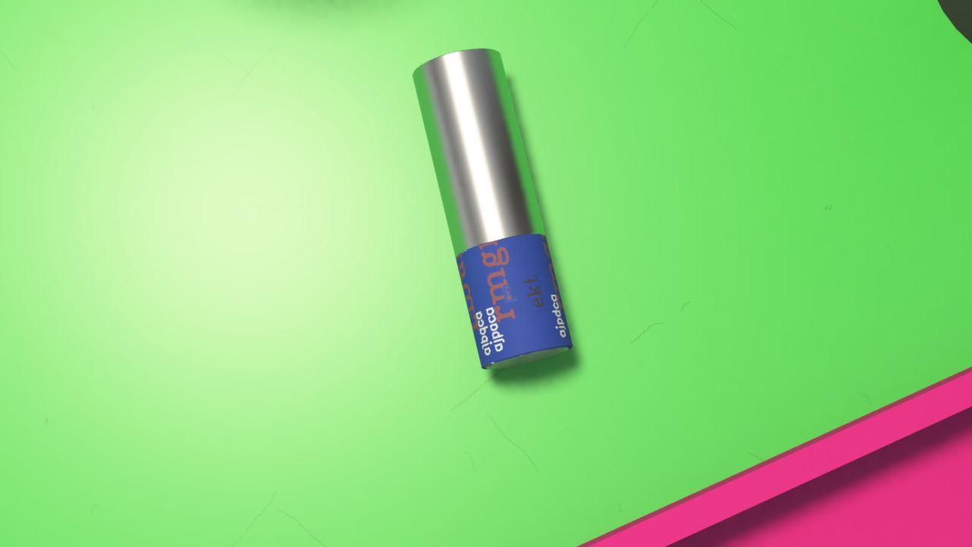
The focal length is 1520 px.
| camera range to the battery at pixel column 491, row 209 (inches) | 13.2 |
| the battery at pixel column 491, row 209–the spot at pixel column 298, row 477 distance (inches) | 3.0 |
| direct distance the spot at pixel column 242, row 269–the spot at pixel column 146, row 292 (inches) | 0.9 |
